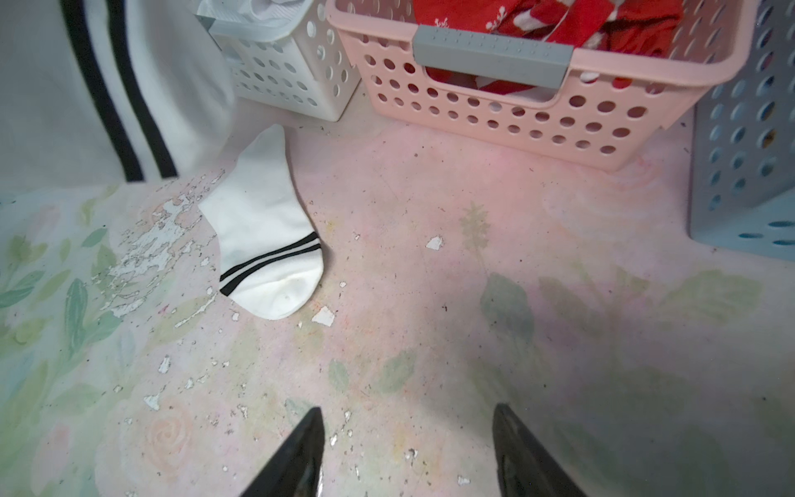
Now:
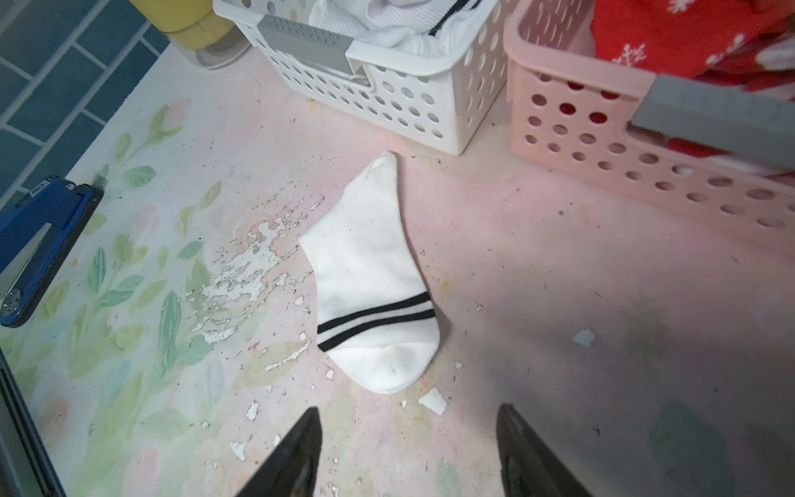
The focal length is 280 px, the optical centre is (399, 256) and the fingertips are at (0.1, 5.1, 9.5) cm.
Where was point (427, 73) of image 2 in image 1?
[274, 40]
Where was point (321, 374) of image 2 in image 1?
[227, 318]
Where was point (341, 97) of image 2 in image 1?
[232, 82]
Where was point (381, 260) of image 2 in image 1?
[274, 213]
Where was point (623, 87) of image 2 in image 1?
[402, 36]
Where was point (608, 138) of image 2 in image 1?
[423, 84]
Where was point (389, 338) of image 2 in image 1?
[281, 271]
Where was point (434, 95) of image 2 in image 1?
[292, 63]
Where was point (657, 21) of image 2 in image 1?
[453, 1]
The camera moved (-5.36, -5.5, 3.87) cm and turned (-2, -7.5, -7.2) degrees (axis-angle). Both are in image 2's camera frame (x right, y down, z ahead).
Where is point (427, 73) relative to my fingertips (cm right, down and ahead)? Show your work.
Match in image 1: (274, 40)
Lens distortion: small
Without the rotation = (274, 40) rotated by (2, 7.5, 7.2) degrees = (340, 22)
Disparity in x = 340 − 427 = -87 px
Pixels from centre = 340 − 399 = -59 px
Depth = (focal length × move right − pixels from centre × move ahead) / disparity = (280 × (-5.36) − (-59) × 3.87) / (-87) = (-1500.8 − (-228.33)) / (-87) = -1272.47 / (-87) = 14.6 cm
Right of the camera ≈ 1.5 cm
Down from the camera ≈ -8.9 cm
Offset = (right, down, depth) − fingertips = (1.5, -8.9, 14.6) − (0.1, 5.1, 9.5) = (1.4, -14.0, 5.1) cm
Would the fingertips close on that exact spot? no
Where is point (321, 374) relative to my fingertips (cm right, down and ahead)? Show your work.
Match in image 1: (227, 318)
Lens distortion: small
Without the rotation = (227, 318) rotated by (2, 7.5, 7.2) degrees = (269, 286)
Disparity in y = 286 − 374 = -88 px
Pixels from centre = 286 − 256 = 30 px
Depth = (focal length × move down − pixels from centre × move ahead) / disparity = (280 × (-5.5) − 30 × 3.87) / (-88) = (-1540 − 116.1) / (-88) = -1656.1 / (-88) = 18.8 cm
Right of the camera ≈ -5.3 cm
Down from the camera ≈ 7.4 cm
Offset = (right, down, depth) − fingertips = (-5.3, 7.4, 18.8) − (0.1, 5.1, 9.5) = (-5.4, 2.3, 9.3) cm
Would the fingertips close on that exact spot? no
